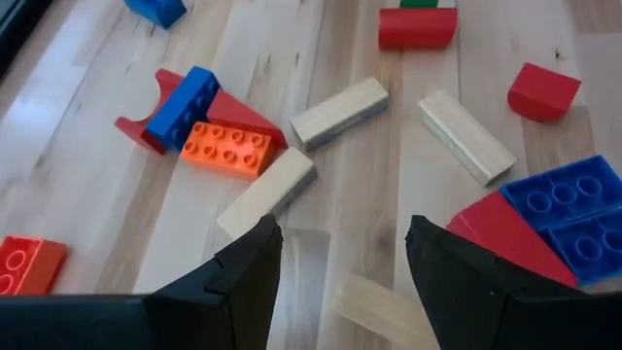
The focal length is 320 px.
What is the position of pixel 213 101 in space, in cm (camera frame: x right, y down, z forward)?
(-7.7, -5.8, 23.9)

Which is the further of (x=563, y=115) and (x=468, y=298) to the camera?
(x=563, y=115)

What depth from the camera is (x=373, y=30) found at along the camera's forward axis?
28.9cm

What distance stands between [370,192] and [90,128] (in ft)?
0.839

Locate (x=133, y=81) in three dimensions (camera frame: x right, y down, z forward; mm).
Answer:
(-174, -93, 301)

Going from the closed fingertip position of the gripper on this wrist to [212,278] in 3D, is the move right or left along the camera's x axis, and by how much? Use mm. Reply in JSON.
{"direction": "left", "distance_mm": 31}

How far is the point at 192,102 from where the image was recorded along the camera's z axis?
0.795 feet

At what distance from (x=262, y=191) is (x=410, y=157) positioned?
0.362 feet

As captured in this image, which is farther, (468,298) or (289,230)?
(289,230)

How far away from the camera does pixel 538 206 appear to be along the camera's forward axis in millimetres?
188

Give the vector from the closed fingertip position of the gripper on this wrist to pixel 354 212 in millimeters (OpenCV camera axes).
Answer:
(18, 5, 111)

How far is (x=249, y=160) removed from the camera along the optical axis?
22.6cm

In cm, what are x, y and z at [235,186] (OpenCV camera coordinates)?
(-6.0, 0.6, 24.1)

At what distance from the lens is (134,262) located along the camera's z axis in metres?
0.225

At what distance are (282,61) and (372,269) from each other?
0.197 metres

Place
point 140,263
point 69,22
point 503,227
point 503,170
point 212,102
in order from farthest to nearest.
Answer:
point 69,22 → point 212,102 → point 140,263 → point 503,170 → point 503,227

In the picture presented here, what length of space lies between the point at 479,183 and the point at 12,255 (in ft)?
1.079

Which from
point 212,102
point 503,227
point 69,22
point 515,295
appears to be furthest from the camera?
point 69,22

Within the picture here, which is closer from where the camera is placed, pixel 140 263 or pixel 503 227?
pixel 503 227

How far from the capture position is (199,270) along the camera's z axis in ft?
0.223

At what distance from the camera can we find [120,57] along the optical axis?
0.317 m

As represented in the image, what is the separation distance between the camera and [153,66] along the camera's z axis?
1.003 ft

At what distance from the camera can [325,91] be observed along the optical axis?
0.267 meters

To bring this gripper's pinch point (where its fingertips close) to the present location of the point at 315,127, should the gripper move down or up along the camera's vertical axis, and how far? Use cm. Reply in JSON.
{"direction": "up", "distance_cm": 5.6}

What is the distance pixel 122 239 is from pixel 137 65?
0.177 m

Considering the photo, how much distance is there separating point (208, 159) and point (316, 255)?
0.343ft

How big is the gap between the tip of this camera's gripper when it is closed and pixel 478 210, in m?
0.110
